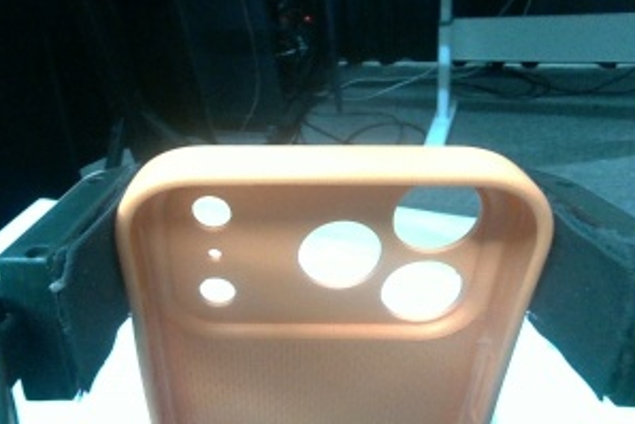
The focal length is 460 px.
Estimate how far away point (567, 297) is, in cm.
7.7
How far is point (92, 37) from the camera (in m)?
1.409
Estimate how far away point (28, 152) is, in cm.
136.0
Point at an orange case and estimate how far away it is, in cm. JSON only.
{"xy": [299, 354], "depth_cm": 9.5}
